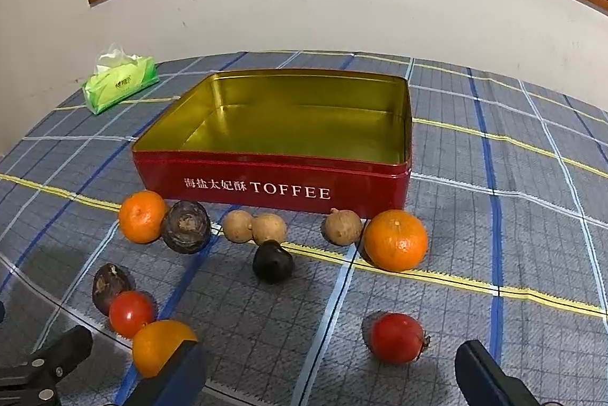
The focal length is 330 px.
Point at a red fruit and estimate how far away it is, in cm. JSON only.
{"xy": [397, 338], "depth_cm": 16.2}
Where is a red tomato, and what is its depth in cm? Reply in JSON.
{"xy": [131, 310], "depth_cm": 16.8}
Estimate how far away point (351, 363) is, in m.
0.175
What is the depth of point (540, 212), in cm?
25.1
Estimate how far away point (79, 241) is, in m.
0.235
